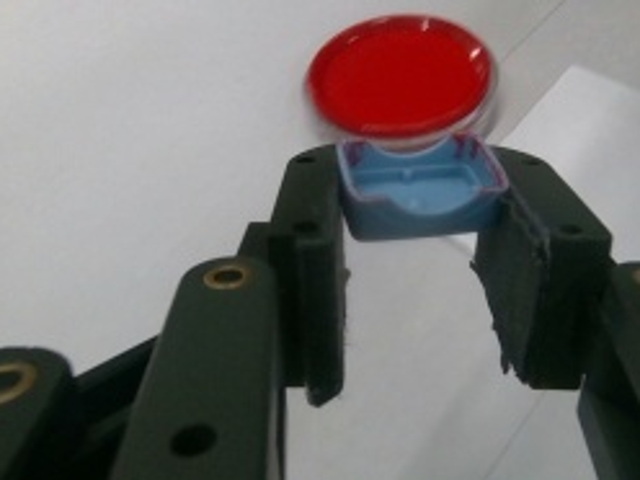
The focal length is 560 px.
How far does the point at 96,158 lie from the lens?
24.8cm

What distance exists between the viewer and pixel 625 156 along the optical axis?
0.20 meters

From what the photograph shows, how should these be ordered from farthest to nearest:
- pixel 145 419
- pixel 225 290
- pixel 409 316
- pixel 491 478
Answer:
pixel 409 316 > pixel 491 478 > pixel 225 290 > pixel 145 419

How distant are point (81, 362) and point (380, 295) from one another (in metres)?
0.10

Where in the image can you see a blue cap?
(419, 184)

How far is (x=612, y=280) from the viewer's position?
0.07 meters

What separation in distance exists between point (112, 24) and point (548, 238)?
301 millimetres

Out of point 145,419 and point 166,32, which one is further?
point 166,32

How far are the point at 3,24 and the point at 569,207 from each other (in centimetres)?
35.0

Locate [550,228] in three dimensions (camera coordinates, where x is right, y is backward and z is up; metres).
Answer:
(0.032, -0.074, 0.002)

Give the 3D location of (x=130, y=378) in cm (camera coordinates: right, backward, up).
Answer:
(-2.3, -7.2, -1.7)

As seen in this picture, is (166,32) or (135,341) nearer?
(135,341)

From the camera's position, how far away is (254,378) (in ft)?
0.19

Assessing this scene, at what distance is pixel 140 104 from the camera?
0.27 m

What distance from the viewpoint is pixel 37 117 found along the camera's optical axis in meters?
0.27

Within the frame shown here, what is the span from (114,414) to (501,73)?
21.5 centimetres

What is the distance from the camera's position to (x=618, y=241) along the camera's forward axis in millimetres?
178

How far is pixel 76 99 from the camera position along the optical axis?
10.89 inches

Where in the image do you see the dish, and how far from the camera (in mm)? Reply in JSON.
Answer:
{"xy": [401, 76], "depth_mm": 226}
